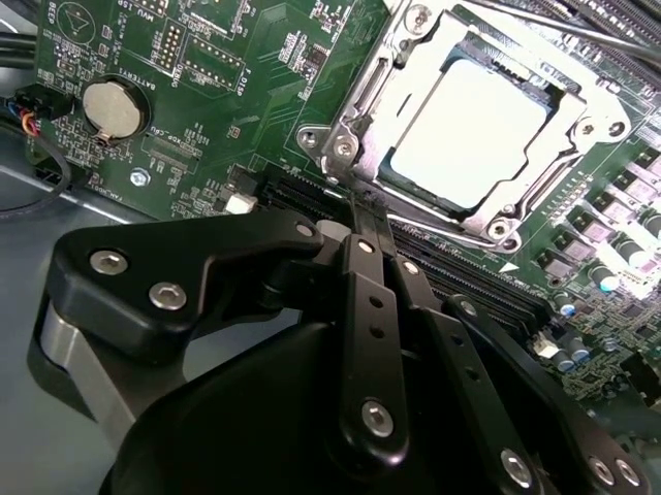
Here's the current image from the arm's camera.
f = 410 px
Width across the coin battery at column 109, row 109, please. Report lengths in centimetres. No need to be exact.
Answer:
Something like 2 cm.
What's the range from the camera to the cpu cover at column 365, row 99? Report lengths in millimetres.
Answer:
Roughly 137 mm from the viewpoint.
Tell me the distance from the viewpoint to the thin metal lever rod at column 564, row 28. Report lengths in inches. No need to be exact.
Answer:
It's 5 in away.
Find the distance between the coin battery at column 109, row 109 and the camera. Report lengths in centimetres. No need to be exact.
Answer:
It's roughly 14 cm from the lens.
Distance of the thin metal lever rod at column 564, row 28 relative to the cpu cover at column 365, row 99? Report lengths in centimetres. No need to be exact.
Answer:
Close to 7 cm.
